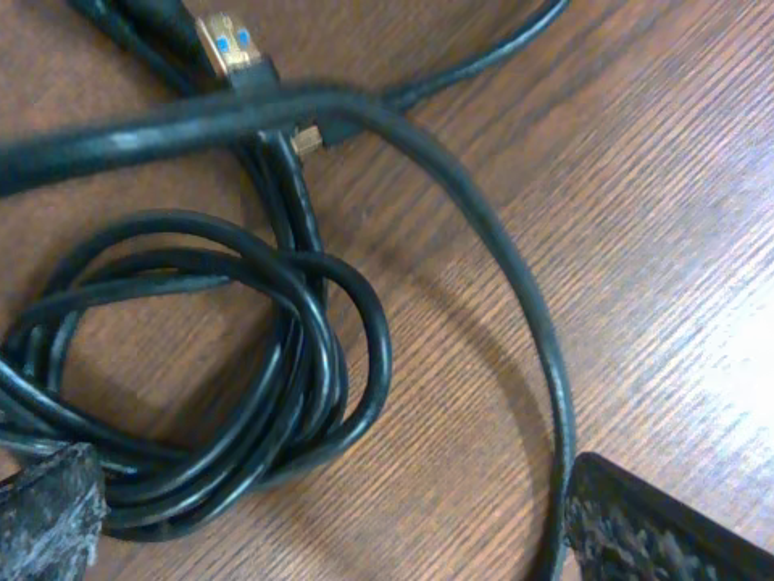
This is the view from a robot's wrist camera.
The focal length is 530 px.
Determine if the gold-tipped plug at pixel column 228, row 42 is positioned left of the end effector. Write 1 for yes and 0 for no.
1
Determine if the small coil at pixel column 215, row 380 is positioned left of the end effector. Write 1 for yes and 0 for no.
1
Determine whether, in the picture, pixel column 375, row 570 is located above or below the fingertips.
In the picture, pixel column 375, row 570 is below the fingertips.
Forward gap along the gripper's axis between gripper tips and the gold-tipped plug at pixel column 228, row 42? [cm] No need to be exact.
8 cm.
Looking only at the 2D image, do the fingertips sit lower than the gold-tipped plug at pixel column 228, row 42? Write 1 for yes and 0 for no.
1.
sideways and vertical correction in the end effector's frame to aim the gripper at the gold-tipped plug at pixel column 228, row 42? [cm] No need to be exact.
Shift 3 cm to the left and 7 cm up.
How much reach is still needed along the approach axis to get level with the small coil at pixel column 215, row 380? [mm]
That'd be 54 mm.
